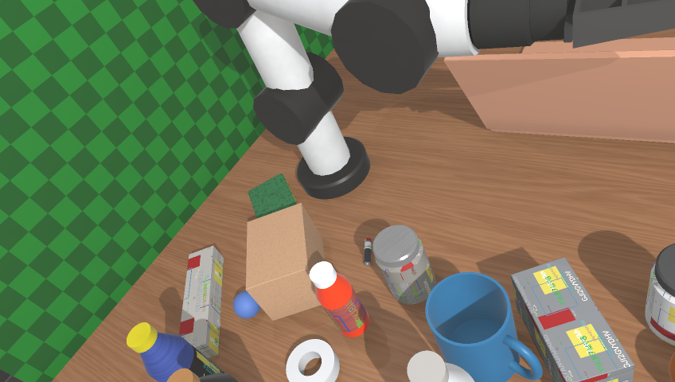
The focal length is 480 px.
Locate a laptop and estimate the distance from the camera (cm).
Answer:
(575, 89), 60.3 cm

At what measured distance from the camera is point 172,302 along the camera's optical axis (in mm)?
795

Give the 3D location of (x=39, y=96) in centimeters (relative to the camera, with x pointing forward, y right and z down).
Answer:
(72.0, -44.4, -14.1)

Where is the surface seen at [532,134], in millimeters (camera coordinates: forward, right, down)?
(770, 311, -91)

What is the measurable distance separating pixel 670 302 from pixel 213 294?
1.909 ft

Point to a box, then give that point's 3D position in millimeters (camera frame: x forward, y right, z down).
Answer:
(203, 301), at (723, -201, 165)

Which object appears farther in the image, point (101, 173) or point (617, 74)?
point (101, 173)

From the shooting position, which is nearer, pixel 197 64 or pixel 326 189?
pixel 326 189

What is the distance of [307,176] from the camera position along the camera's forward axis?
84.0cm

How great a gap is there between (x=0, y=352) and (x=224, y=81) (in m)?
0.61

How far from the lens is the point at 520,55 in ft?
1.88

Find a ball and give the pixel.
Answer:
(245, 305)

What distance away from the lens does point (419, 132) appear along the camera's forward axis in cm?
87.0

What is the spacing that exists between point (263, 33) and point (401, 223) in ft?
1.11

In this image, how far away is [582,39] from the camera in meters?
0.37

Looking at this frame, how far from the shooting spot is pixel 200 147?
3.182 ft

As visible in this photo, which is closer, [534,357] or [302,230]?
[534,357]

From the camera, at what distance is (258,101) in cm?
72.8

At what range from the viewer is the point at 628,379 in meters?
0.45

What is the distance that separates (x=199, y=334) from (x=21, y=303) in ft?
0.99
